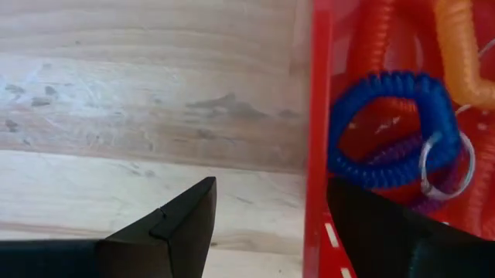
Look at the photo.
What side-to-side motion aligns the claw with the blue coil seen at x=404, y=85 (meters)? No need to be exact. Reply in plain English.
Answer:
The TCP must translate sideways to align with the blue coil seen at x=404, y=85, by 0.05 meters right.
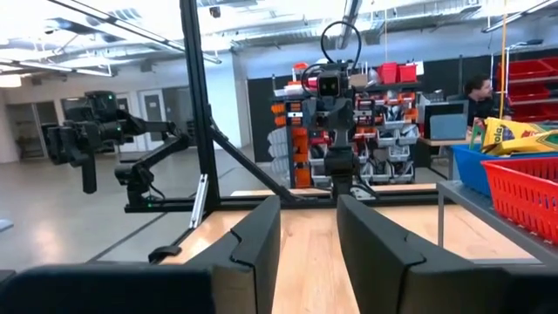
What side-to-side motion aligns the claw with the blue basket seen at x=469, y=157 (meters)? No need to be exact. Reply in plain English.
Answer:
The TCP must translate sideways to align with the blue basket seen at x=469, y=157, by 0.24 meters right.
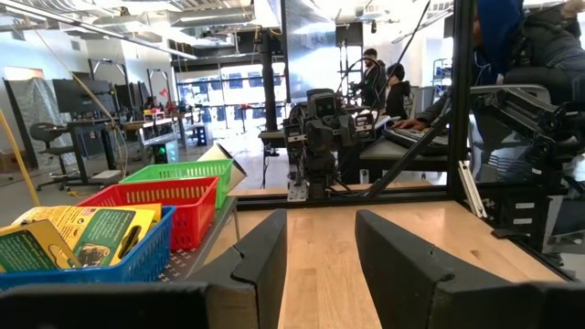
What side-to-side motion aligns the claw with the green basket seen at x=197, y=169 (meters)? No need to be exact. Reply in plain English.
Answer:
The TCP must translate sideways to align with the green basket seen at x=197, y=169, by 0.18 meters left.
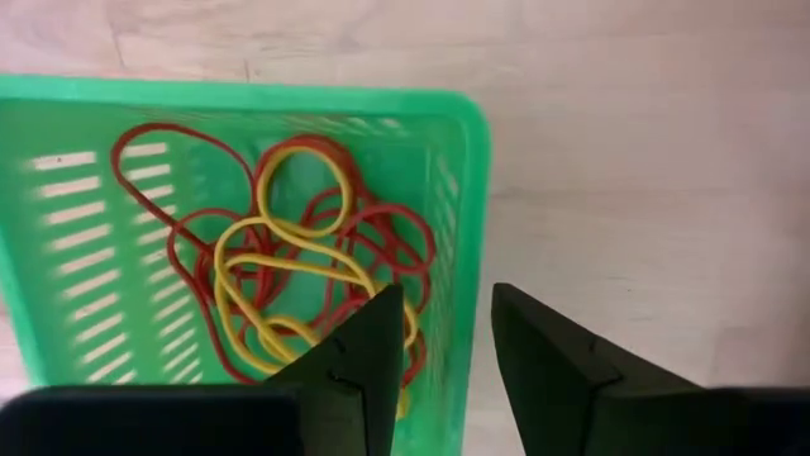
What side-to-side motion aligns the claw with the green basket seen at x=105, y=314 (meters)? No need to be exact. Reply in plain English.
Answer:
The TCP must translate sideways to align with the green basket seen at x=105, y=314, by 0.11 meters left.
